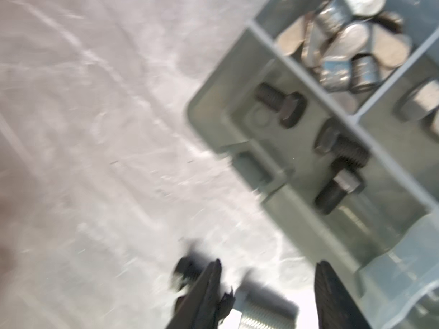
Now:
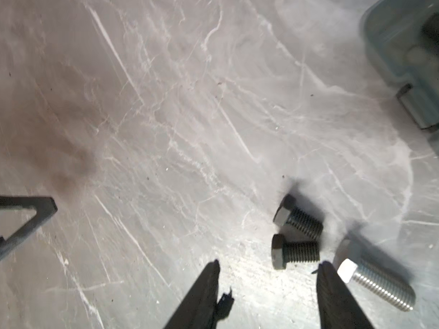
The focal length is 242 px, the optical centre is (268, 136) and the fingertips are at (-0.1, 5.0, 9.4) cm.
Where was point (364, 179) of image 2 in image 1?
[245, 229]
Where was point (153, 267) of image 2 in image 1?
out of view
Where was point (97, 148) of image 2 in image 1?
[14, 243]
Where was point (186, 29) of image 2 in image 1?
[78, 116]
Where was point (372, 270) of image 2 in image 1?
[258, 312]
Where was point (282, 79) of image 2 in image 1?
[164, 150]
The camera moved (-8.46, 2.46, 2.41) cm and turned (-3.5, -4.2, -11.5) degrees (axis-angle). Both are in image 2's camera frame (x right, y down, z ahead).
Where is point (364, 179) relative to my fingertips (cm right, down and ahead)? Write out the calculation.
Same point in image 1: (245, 229)
Lens distortion: small
Corrected for the turn = (245, 229) rotated by (3.5, 4.2, 11.5) degrees = (247, 207)
Disparity in x = 247 − 364 = -117 px
Pixels from centre = 247 − 268 = -21 px
Depth = (focal length × move right − pixels from centre × move ahead) / disparity = (242 × (-8.46) − (-21) × 2.41) / (-117) = (-2047.32 − (-50.61)) / (-117) = -1996.71 / (-117) = 17.1 cm
Right of the camera ≈ 6.8 cm
Down from the camera ≈ 2.8 cm
From the fingertips = (right, down, depth) − fingertips = (6.8, 2.8, 17.1) − (-0.1, 5.0, 9.4) = (6.9, -2.2, 7.7) cm
Between the fingers? no
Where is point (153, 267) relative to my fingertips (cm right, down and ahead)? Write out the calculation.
Same point in image 1: out of view, so can't triangulate
Depth ≈ 23.6 cm
Right of the camera ≈ -11.2 cm
Down from the camera ≈ 12.0 cm
From the fingertips = (right, down, depth) − fingertips = (-11.2, 12.0, 23.6) − (-0.1, 5.0, 9.4) = (-11.1, 7.0, 14.2) cm
Between the fingers? no
